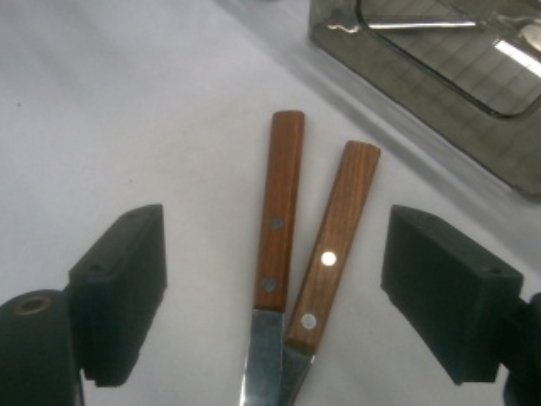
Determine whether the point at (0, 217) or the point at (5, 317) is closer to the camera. point at (5, 317)
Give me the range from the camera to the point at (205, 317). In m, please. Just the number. 0.157
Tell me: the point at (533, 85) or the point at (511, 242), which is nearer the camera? point at (533, 85)
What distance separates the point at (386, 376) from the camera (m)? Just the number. 0.148
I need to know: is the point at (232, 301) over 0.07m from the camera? yes
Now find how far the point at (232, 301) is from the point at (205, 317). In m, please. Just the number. 0.013
